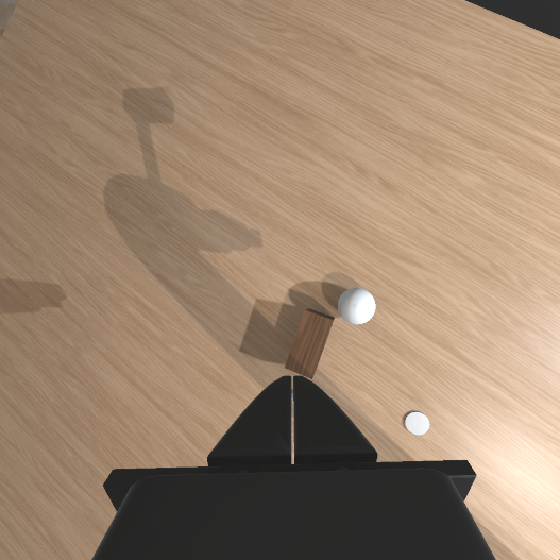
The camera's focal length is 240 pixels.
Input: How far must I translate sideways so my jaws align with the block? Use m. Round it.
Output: right 0.02 m
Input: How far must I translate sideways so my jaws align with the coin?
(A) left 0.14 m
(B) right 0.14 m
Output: (B) right 0.14 m
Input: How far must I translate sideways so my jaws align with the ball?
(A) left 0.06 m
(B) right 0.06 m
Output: (B) right 0.06 m
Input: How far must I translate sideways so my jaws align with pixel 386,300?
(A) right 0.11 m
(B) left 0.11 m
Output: (A) right 0.11 m
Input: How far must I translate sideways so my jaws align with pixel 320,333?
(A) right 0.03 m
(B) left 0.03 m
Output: (A) right 0.03 m
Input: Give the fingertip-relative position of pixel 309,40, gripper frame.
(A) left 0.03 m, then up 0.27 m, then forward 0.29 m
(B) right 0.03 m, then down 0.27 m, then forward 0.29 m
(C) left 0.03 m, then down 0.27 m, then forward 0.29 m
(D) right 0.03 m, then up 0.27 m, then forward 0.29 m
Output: (D) right 0.03 m, then up 0.27 m, then forward 0.29 m
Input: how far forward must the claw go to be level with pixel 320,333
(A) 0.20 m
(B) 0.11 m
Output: (B) 0.11 m
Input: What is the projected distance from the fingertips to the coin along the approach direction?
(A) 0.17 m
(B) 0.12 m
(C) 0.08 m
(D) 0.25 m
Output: (C) 0.08 m
